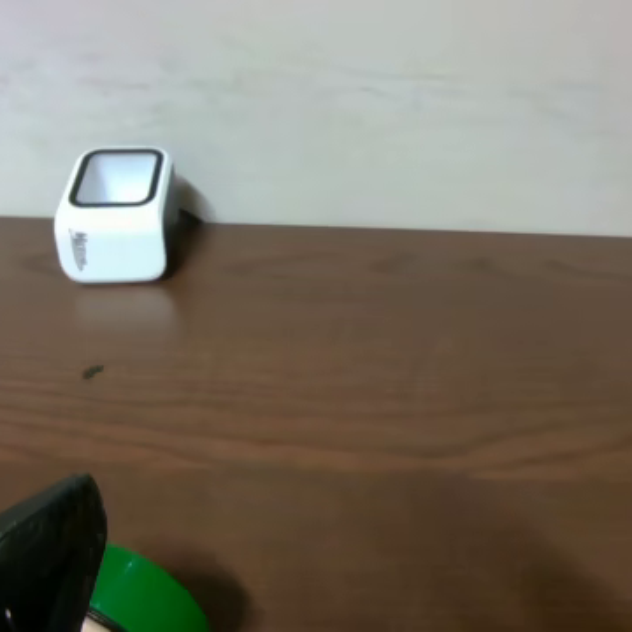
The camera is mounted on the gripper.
Operator: Please report the distance between the lens and the green-lidded jar.
a. 0.190 m
b. 0.410 m
c. 1.901 m
d. 0.883 m
Robot: a. 0.190 m
Operator: How far to the side of the end effector does the green-lidded jar lie?
a. left by 0.080 m
b. right by 0.080 m
Robot: a. left by 0.080 m
